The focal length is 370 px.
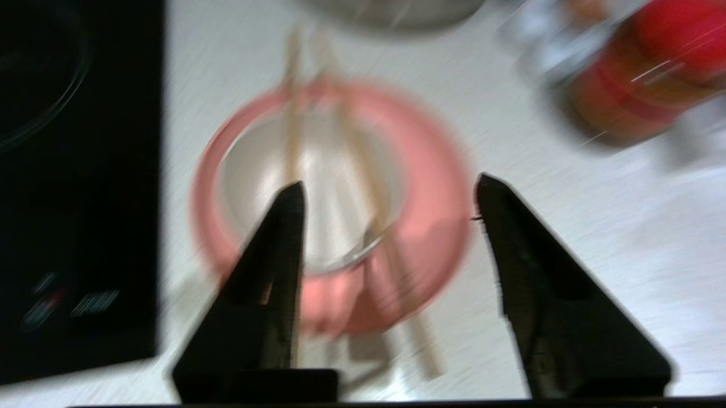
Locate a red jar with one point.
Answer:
[641, 73]

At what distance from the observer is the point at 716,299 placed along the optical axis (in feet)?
0.939

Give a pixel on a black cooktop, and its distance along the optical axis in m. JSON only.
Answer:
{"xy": [79, 170], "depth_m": 0.263}

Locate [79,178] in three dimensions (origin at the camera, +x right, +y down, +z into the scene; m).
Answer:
(-0.201, -0.022, 0.261)

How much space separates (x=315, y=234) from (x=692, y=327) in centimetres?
29.6

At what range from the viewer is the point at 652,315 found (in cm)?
28.0

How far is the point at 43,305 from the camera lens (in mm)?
227

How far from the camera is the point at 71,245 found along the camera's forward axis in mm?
242

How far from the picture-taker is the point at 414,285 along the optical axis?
0.831ft

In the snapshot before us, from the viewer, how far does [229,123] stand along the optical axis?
0.921 ft

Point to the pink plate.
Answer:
[436, 226]

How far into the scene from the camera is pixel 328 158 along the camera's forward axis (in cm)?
28.8

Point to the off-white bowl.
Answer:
[255,170]

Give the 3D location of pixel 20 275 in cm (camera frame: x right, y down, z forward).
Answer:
(-21.7, 4.2, 23.3)

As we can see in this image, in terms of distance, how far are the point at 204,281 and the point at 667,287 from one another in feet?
1.157

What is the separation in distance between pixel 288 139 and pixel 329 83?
0.280ft

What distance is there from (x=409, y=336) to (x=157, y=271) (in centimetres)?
17.1

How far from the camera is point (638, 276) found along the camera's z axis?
0.960ft
